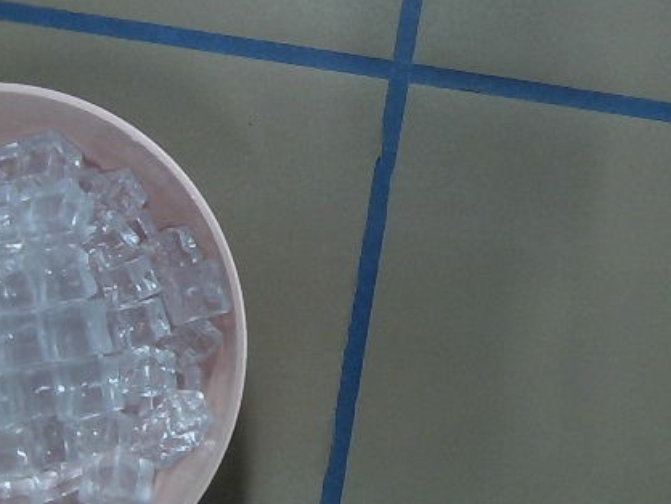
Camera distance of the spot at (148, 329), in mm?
327 mm from the camera.

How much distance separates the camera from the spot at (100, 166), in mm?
The spot at (100, 166) sits about 332 mm away.

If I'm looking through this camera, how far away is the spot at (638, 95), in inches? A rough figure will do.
15 in.

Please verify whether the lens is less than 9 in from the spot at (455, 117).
Nope.

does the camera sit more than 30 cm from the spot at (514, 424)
Yep.

